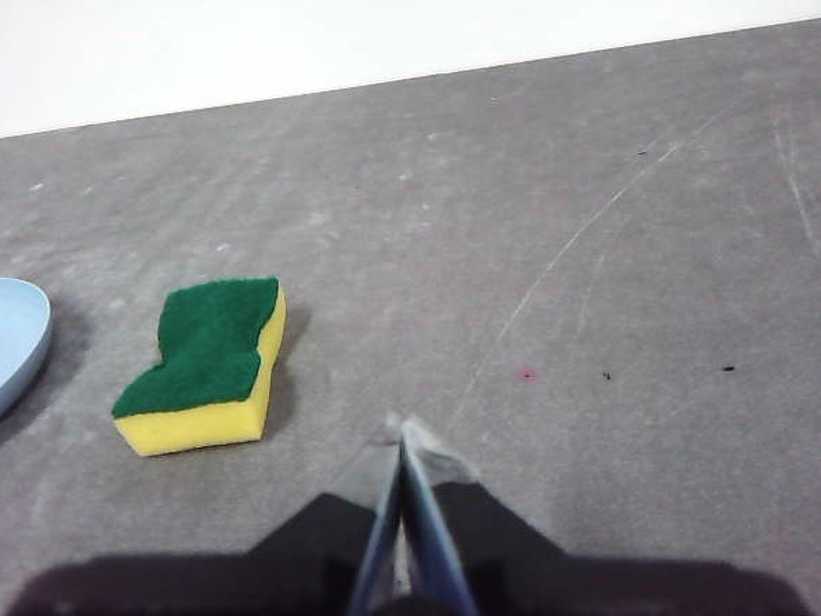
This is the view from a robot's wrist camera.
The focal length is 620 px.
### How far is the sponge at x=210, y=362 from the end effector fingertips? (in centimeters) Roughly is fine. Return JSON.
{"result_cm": 19}

